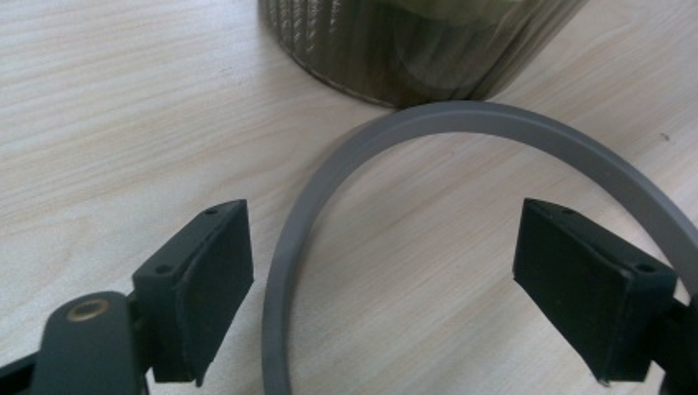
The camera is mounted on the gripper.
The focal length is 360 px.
**Question:** distance from camera to point <163, 195> (cm)?
**Answer:** About 15 centimeters

**Question:** How much farther from the camera is point <140, 32> than point <285, 264> (cm)?
**Answer:** About 4 centimeters

**Question:** Give me the depth of point <295, 175>. [cm]
**Answer:** About 16 centimeters

**Question:** Depth of point <239, 157> from the viewer (cm)?
**Answer:** About 16 centimeters

